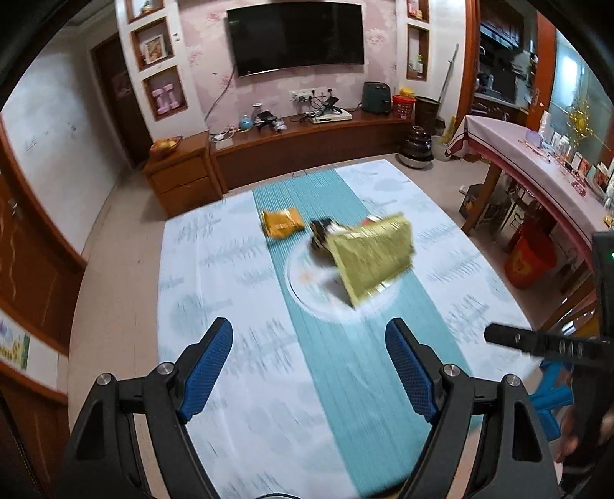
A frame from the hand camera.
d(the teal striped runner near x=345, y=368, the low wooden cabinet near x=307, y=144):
63.1 in
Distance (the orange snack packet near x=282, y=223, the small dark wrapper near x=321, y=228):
3.4 in
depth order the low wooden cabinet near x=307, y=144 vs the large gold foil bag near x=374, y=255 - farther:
the low wooden cabinet
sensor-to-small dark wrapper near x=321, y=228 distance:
15.3 in
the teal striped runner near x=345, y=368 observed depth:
11.4 in
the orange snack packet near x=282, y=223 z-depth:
17.2 in
